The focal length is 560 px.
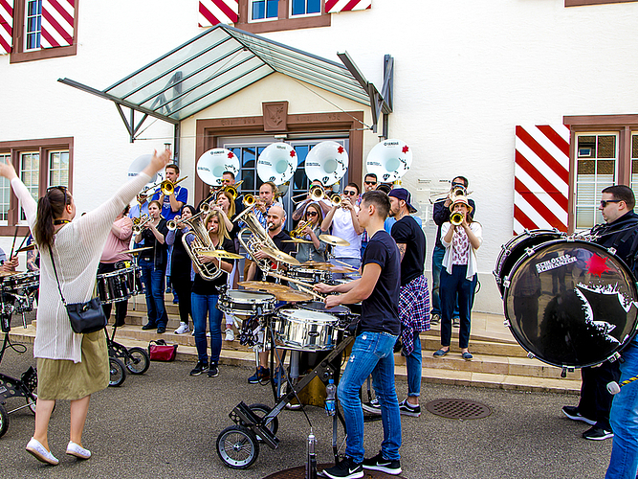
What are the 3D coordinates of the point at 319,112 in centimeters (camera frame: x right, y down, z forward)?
(-1, -210, 931)

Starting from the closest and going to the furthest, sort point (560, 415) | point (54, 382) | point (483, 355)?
point (54, 382), point (560, 415), point (483, 355)

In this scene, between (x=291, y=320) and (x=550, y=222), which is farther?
(x=550, y=222)

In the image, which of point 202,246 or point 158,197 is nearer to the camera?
point 202,246

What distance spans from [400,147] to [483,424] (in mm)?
4450

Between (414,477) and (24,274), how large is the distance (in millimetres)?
3465

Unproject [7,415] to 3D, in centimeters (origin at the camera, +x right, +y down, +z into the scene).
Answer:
(-241, 136, 422)

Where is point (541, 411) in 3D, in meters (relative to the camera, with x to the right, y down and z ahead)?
(2.01, 1.55, 5.20)

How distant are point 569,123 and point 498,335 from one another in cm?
344

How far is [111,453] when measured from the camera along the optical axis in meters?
4.00

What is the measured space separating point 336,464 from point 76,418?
5.88 feet

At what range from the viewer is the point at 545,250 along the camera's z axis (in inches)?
131

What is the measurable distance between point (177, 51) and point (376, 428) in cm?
566

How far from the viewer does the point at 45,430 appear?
3707mm

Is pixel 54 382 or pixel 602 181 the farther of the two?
pixel 602 181

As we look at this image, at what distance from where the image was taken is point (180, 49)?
25.1 feet

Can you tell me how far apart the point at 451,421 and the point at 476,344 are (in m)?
2.00

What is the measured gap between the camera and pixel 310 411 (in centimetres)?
507

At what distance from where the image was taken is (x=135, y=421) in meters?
4.66

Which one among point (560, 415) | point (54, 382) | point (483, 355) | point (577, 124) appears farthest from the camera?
point (577, 124)

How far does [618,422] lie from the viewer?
323cm

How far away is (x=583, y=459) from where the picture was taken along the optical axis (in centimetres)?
414

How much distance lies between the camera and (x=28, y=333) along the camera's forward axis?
314 inches
